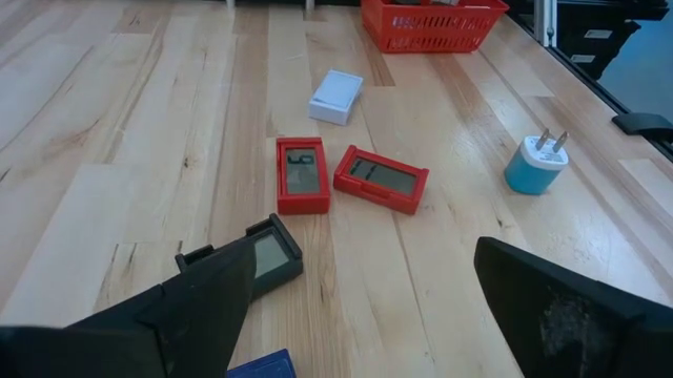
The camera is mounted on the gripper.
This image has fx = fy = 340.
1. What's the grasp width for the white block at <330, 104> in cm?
Around 3.5 centimetres, I'd say.
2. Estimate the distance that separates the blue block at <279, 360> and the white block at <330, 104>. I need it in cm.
Just about 20.6 centimetres.
